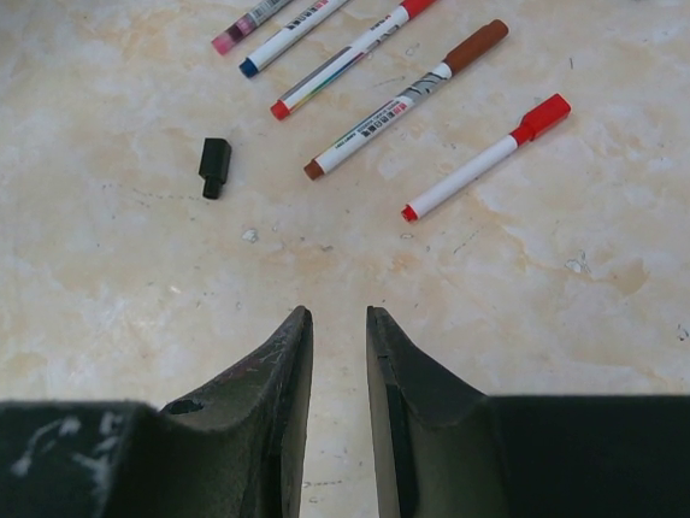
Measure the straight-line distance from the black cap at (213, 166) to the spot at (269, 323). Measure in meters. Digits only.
0.091
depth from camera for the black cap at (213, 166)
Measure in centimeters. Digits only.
26.0
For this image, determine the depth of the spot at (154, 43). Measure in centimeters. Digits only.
30.2
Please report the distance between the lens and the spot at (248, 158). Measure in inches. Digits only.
10.7
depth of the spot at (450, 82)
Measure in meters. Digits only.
0.270
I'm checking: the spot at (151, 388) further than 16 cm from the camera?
yes
